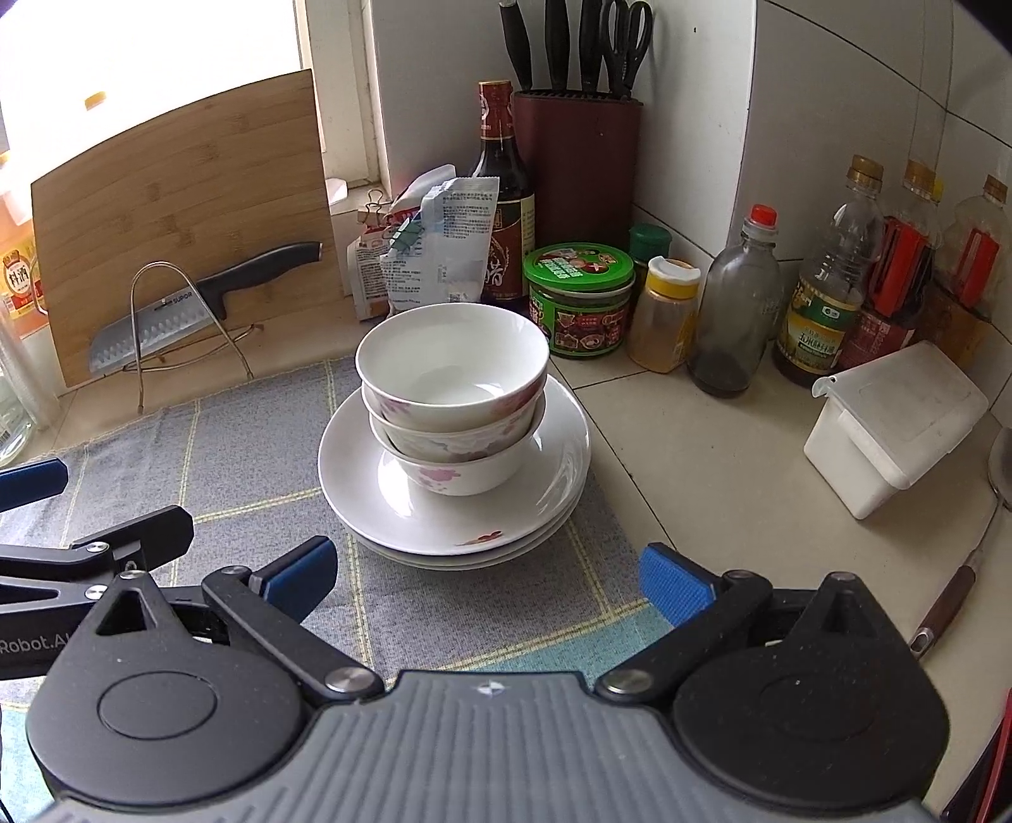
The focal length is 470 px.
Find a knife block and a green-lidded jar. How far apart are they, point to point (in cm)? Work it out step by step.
Knife block: pixel (577, 141), depth ≈ 37.8 cm
Green-lidded jar: pixel (581, 284), depth ≈ 37.5 cm
Gap in the image plane ≈ 15.1 cm
Depth gap = 37.8 - 37.5 = 0.3 cm
Total distance = √(gap in the image plane² + depth gap²) = √(15.1² + 0.3²) = 15.1 cm
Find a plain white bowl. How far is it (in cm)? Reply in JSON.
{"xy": [437, 447], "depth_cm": 24.5}
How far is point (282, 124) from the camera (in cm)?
34.9
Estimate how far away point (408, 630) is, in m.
0.259
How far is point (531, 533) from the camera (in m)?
0.254
